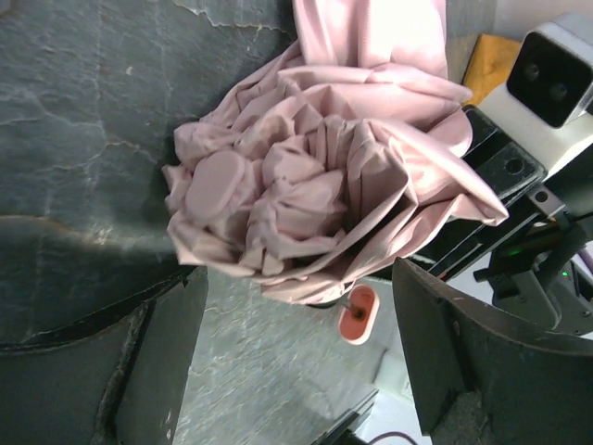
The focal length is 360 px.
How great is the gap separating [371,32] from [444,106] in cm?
6.2

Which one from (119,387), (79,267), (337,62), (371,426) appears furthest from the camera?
(371,426)

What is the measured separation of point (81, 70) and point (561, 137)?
224mm

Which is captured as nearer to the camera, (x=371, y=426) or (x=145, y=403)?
(x=145, y=403)

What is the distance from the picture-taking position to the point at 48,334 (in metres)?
0.08

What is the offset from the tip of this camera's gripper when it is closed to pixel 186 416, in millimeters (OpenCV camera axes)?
(-55, 76, 29)

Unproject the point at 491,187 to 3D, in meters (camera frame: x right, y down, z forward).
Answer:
(0.098, -0.018, 0.186)

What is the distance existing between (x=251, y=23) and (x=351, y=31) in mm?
43

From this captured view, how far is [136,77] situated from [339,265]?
8.9 centimetres

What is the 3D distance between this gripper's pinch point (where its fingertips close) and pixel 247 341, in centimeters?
8.2

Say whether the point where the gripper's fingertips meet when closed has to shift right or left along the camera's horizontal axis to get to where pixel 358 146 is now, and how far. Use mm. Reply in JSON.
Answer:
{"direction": "right", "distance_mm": 20}

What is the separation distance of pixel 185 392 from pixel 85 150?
0.409 ft

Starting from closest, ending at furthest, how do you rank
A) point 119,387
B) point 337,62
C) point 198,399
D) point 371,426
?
point 119,387, point 337,62, point 198,399, point 371,426

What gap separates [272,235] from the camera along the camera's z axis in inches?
4.33

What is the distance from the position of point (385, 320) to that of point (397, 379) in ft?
0.52

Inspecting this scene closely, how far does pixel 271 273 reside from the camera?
12.3 centimetres

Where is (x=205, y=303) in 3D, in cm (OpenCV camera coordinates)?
(-3.9, 3.3, 14.8)

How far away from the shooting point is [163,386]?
103 mm

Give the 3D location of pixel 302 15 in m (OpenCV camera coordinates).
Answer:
(0.000, -0.080, 0.139)

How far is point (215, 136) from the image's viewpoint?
117 mm

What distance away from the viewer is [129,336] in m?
0.08

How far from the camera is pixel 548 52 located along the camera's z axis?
0.18m

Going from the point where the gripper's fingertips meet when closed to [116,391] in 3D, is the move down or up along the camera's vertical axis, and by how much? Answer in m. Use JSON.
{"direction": "down", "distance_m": 0.017}

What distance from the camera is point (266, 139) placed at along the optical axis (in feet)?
0.40

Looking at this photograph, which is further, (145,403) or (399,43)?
(399,43)

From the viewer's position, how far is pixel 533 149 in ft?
0.66

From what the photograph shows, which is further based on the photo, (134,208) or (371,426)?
(371,426)
